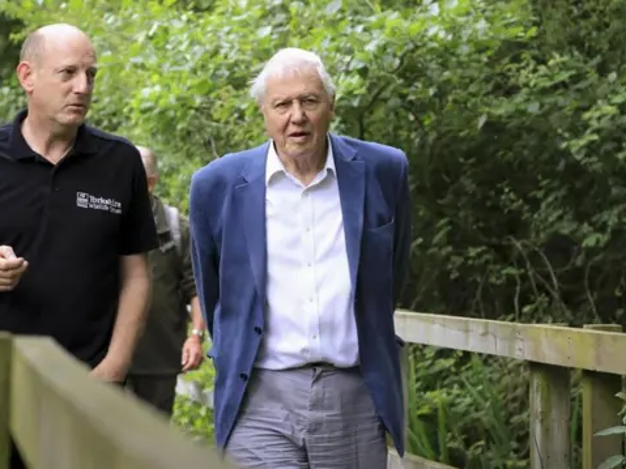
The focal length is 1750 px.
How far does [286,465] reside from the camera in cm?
529

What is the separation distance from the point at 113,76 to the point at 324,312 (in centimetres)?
1001

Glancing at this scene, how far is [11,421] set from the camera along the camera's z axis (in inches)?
130

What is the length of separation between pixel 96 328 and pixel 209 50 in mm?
6426

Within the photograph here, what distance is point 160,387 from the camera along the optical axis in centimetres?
818

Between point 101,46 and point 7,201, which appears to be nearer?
point 7,201

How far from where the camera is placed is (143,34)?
12.9m

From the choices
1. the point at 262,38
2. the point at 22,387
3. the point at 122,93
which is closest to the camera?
the point at 22,387

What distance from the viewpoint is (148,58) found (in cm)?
1233

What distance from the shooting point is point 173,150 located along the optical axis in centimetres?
1339

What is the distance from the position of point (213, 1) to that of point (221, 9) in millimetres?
2663

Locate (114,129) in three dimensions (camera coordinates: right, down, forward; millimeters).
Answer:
(-2075, -1092, 18226)

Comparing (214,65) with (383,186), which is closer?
(383,186)

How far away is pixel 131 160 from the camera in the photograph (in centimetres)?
547

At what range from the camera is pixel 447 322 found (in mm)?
8378

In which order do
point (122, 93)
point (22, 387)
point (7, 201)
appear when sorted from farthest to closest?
point (122, 93) → point (7, 201) → point (22, 387)

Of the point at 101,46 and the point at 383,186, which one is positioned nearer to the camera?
the point at 383,186

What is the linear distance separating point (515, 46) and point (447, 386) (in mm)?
2517

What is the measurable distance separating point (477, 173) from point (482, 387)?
7.33 ft

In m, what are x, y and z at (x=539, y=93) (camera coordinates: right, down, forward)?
(1.47, -0.92, 11.36)

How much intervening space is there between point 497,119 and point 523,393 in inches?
80.2

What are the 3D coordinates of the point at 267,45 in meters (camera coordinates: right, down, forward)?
(-0.29, -1.21, 11.18)

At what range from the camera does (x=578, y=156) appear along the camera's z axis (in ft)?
36.0
